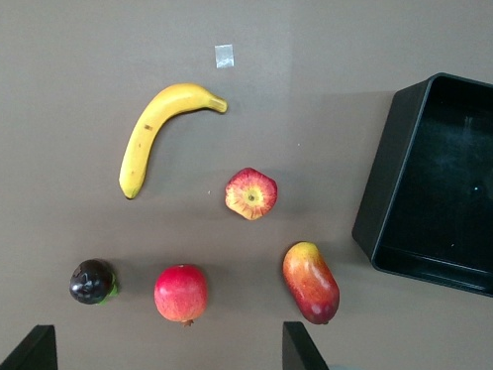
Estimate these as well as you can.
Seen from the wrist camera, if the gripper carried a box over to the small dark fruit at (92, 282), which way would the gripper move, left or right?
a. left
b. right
a

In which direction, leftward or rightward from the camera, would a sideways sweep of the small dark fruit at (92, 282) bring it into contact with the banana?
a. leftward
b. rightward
b

